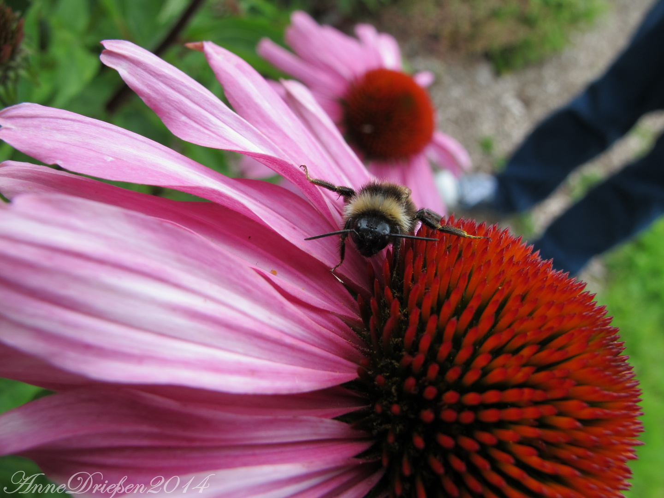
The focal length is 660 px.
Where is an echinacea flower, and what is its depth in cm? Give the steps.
Pixel: (372, 101)
Edges: (291, 19), (442, 210)
Size in pixels = sqrt((442 - 291)**2 + (210 - 19)**2) = 243 px
Real size ~ 7.3 cm
Depth = focal length * real size / size in pixels = 660 * 7.3 / 243 = 19.8 cm
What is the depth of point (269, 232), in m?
0.10
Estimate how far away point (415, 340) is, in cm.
9.5
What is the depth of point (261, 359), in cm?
7.9
